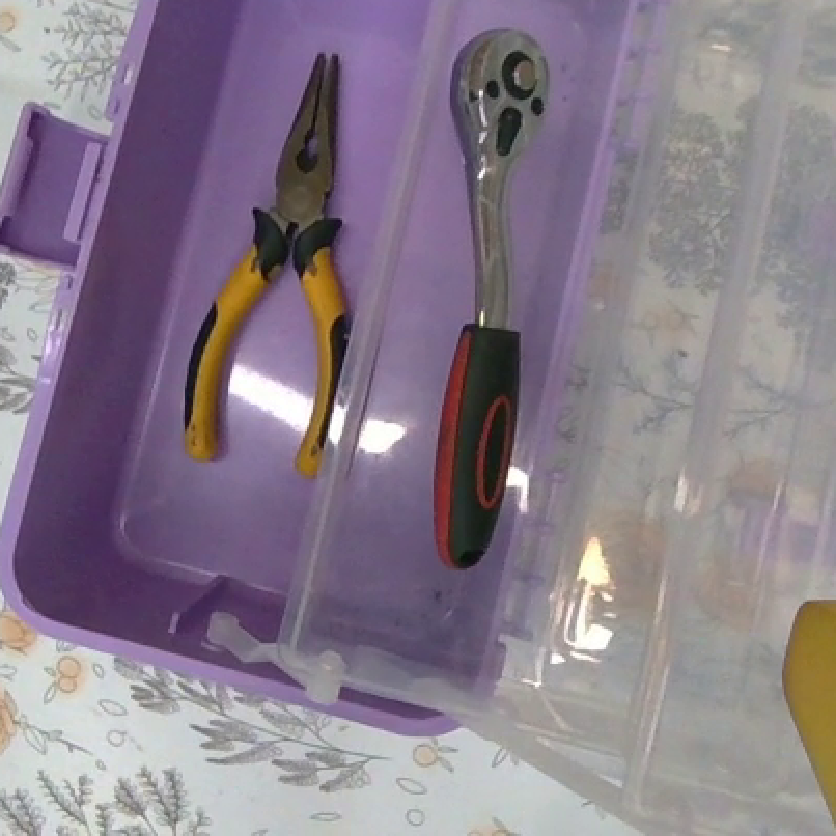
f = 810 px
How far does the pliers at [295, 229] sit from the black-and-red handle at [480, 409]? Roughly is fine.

The 3D distance between the black-and-red handle at [480, 409] and the pliers at [295, 229] comes to 13 cm.

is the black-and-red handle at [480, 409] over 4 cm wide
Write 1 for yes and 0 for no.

0

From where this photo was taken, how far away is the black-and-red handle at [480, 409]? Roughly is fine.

The camera sees the black-and-red handle at [480, 409] at a depth of 21 cm.

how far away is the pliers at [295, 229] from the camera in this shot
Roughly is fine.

From the viewpoint of this photo, the pliers at [295, 229] is 31 cm away.

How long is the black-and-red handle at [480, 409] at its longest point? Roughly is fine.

At full length, the black-and-red handle at [480, 409] measures close to 7 cm.

